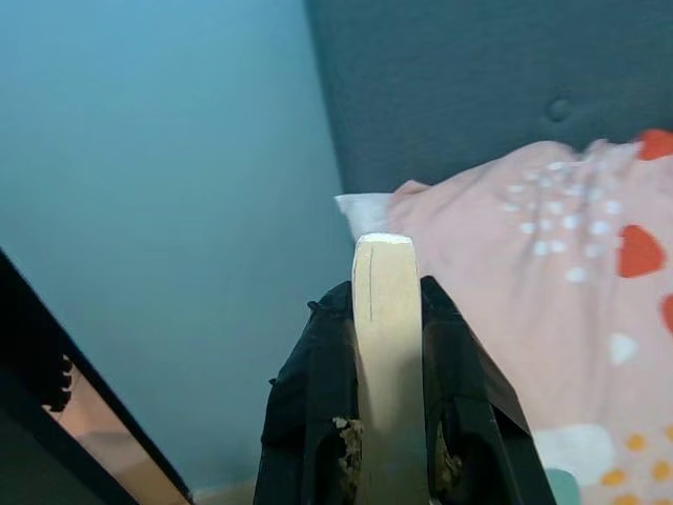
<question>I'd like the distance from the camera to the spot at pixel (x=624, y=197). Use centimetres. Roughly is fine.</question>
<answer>37</answer>
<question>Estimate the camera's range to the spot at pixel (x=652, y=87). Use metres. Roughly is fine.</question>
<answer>0.46</answer>
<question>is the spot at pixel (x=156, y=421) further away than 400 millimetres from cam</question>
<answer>yes</answer>
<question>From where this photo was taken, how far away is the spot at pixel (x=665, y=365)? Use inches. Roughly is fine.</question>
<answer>13</answer>
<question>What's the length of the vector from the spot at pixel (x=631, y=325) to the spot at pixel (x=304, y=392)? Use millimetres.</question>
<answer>366</answer>
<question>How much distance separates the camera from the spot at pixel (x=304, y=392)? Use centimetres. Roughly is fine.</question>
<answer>7</answer>
